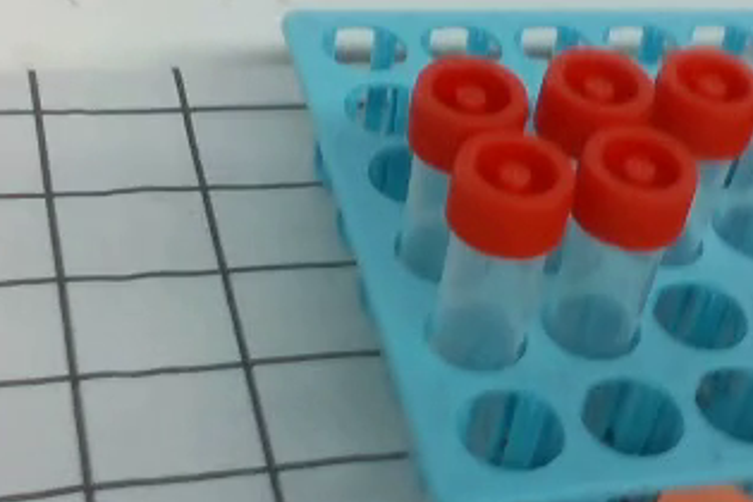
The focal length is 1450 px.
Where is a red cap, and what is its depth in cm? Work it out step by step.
Pixel: (512, 180)
Edges: (450, 183), (570, 207)
Size in pixels = sqrt((570 - 450)^2 + (207 - 183)^2) = 122 px
Actual size: about 2.8 cm
Depth = focal length * actual size / size in pixels = 1450 * 2.8 / 122 = 33.3 cm
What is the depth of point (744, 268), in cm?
42.8
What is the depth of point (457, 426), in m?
0.362
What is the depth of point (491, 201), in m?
0.335
